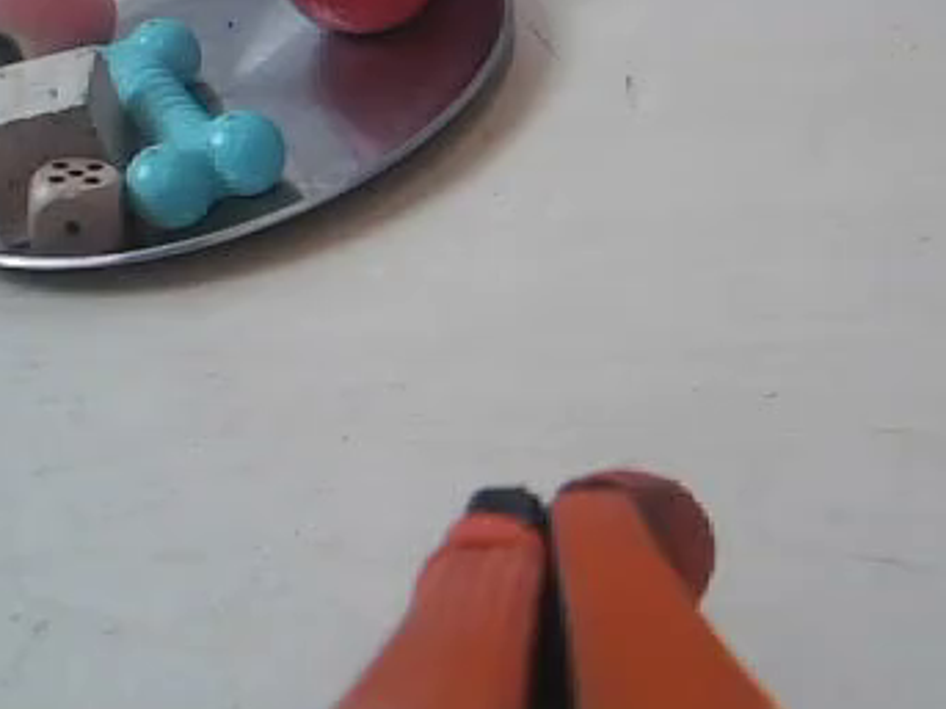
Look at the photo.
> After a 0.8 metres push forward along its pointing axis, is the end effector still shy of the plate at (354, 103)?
No.
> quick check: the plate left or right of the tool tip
Left.
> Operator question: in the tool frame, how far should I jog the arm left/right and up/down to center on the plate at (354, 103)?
0.076 metres to the left, then 0.074 metres down.
